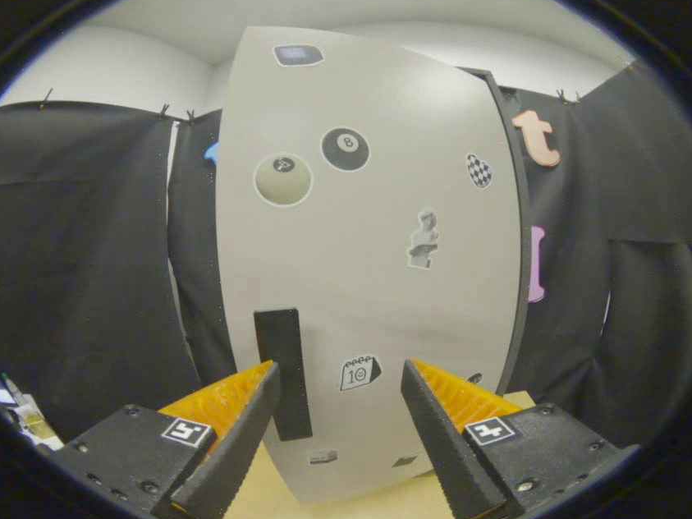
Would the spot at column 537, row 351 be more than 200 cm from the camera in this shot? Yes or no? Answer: No
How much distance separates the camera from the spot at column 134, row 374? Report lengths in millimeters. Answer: 648 mm
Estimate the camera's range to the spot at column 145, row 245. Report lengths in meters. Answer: 0.791 m
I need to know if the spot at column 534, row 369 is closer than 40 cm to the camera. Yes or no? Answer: No
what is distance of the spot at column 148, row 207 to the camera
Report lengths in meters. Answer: 0.807 m
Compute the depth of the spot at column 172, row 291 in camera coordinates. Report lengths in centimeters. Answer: 89.8 cm
